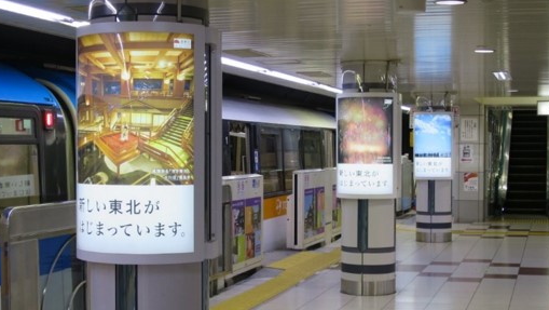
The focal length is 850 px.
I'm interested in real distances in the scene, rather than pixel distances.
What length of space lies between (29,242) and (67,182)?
2.84 meters

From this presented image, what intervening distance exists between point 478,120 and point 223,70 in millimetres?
8648

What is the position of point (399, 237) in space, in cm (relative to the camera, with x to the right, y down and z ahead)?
(246, 161, 1676)

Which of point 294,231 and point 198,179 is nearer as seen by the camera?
point 198,179

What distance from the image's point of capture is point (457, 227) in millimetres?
19010

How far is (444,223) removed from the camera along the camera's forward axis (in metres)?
15.8

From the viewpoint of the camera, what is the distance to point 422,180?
16100mm

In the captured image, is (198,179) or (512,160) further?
(512,160)

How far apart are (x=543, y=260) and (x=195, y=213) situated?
9758mm

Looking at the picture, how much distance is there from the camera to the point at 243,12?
731cm

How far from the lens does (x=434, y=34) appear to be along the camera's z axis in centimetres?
870

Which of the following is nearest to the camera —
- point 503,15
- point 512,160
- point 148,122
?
point 148,122

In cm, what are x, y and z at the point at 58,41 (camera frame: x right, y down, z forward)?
(-292, -153, 1161)

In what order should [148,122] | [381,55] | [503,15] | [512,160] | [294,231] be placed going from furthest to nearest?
1. [512,160]
2. [294,231]
3. [381,55]
4. [503,15]
5. [148,122]

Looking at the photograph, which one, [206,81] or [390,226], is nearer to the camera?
[206,81]

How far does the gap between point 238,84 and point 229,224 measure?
937cm

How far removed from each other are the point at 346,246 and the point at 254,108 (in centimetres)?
640

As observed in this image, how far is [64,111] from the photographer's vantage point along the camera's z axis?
940 centimetres

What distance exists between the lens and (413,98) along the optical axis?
19740mm

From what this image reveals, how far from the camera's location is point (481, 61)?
36.7 ft

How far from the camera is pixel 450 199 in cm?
1611

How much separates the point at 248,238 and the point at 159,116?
6.75 metres

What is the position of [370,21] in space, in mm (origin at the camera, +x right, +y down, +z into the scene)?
(865, -1205, 7732)
